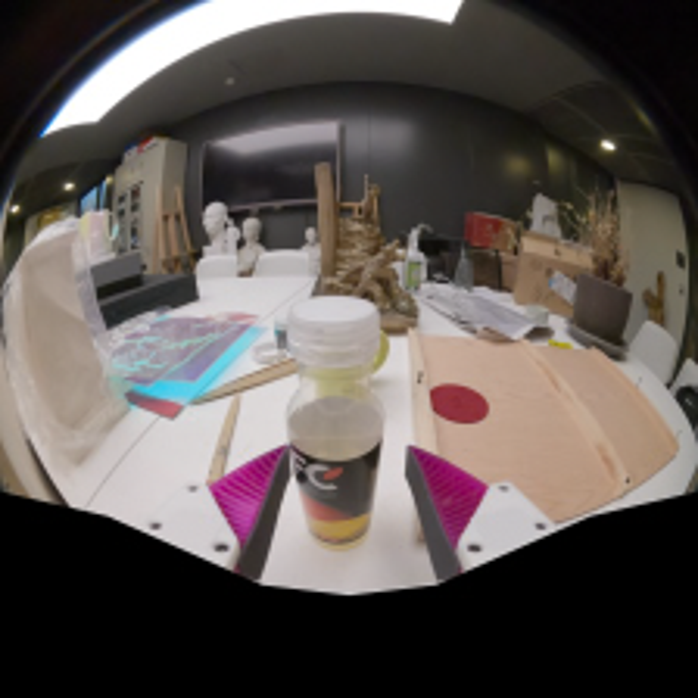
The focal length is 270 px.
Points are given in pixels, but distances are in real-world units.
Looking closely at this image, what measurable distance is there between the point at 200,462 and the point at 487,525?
11.12 inches

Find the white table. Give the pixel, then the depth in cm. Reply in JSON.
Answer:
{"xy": [397, 528], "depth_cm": 19.3}

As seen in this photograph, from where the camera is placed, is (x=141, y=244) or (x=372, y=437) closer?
(x=372, y=437)

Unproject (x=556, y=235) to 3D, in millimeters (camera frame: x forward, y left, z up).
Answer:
(1755, -1861, 1017)

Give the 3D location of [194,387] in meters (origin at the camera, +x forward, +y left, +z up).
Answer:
(0.333, 0.218, -0.056)

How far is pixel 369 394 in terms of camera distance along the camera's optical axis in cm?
13.0

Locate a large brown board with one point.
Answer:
(578, 422)

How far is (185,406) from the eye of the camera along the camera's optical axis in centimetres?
32.9

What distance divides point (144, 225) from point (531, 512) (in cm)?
331.5

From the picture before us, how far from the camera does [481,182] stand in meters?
2.05

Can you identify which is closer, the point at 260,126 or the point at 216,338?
the point at 216,338

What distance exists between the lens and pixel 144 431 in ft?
0.89

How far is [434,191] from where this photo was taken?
2162mm

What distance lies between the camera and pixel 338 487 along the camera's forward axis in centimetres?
13.2

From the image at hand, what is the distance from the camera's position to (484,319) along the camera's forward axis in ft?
2.22

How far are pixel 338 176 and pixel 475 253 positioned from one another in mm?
1403

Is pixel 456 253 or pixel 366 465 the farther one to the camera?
pixel 456 253

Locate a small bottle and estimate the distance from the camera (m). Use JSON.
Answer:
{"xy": [334, 431], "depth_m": 0.119}

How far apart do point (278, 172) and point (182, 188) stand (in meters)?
1.25

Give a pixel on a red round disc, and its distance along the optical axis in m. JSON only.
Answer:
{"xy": [459, 403], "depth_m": 0.353}

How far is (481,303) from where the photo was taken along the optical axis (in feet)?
2.67
